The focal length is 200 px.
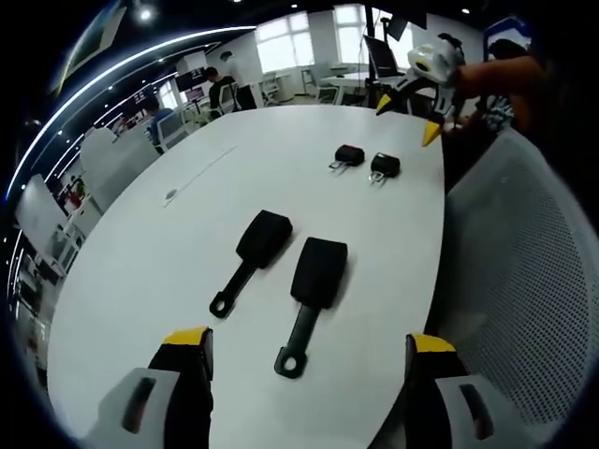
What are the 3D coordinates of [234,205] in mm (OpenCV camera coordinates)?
(-133, -59, 338)

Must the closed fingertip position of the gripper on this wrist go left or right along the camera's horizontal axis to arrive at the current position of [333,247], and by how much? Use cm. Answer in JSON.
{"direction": "right", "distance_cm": 2.5}

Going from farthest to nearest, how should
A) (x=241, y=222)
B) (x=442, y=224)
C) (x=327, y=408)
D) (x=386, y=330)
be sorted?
(x=241, y=222), (x=442, y=224), (x=386, y=330), (x=327, y=408)

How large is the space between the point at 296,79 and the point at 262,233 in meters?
4.697

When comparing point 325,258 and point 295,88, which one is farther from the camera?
point 295,88

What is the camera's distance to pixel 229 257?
0.268 m

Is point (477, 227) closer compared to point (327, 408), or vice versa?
point (327, 408)

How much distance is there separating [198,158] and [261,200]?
36.8cm

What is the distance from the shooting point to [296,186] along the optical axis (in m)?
0.345

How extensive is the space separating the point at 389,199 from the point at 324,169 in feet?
0.464

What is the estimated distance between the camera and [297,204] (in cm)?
31.5

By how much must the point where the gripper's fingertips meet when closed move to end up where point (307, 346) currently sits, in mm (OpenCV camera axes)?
(-4, 55, 69)

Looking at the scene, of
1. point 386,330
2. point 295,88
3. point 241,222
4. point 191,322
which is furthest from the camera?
point 295,88

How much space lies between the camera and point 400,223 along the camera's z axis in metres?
0.266

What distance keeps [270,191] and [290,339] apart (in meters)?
0.252

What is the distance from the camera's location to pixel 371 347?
175mm

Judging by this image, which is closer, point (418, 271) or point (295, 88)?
point (418, 271)

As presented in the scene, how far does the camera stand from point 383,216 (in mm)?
277

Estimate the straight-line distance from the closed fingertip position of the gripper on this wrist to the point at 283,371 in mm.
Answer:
98

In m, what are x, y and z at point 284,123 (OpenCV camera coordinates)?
(-0.077, -0.384, 0.581)

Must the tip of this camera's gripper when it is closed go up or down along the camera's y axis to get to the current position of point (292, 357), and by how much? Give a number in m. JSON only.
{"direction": "down", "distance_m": 0.065}

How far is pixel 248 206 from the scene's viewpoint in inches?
12.97

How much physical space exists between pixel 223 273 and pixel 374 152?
380 mm

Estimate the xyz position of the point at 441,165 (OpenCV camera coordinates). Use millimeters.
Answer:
(297, -162, 348)

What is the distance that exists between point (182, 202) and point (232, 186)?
0.133m

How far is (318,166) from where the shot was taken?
0.375 meters

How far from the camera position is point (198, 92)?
8.120ft
